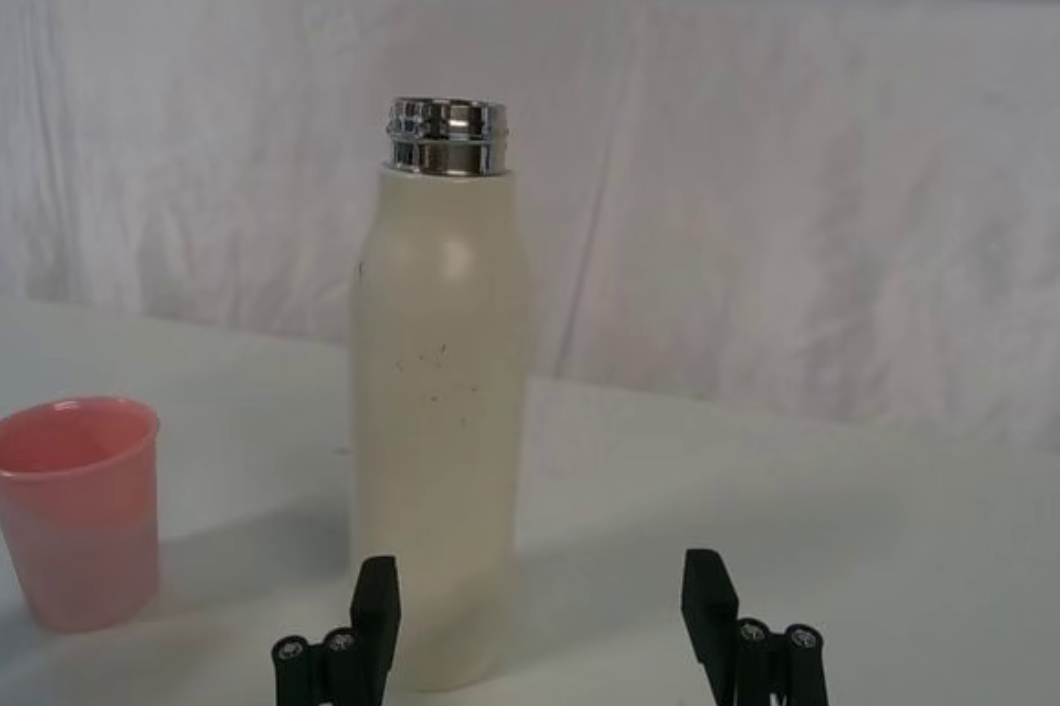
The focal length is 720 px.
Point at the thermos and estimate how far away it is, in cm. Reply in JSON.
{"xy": [438, 422], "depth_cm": 24.6}
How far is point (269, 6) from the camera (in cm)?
60.7
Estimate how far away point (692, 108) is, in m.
0.556
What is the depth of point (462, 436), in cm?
25.1
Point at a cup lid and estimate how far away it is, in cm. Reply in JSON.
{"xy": [75, 511], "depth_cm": 28.0}
